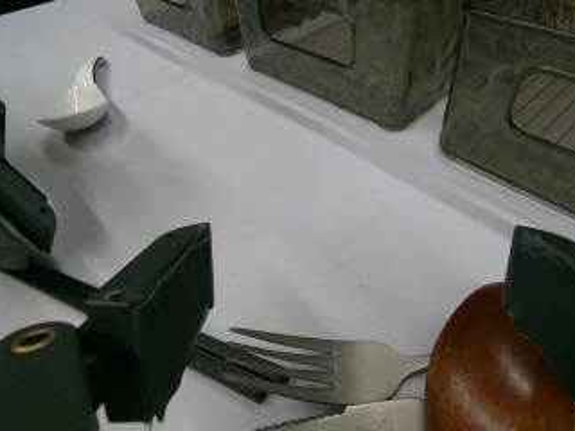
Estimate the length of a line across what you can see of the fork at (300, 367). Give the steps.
True span ≈ 6.6 cm
Edges: (228, 360), (407, 378)
Span in pixels = √((407 - 228)² + (378 - 360)²) = 180 px
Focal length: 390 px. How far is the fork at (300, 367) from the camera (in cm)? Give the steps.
Distance from the camera = focal length × true span / span in pixels = 390 × 6.6 / 180 = 14.3 cm
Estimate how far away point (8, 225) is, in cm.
18.4
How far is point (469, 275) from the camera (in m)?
0.166
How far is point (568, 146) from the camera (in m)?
0.216
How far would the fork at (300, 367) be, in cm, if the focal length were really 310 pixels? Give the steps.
Distance from the camera = focal length × true span / span in pixels = 310 × 6.6 / 180 = 11.4 cm
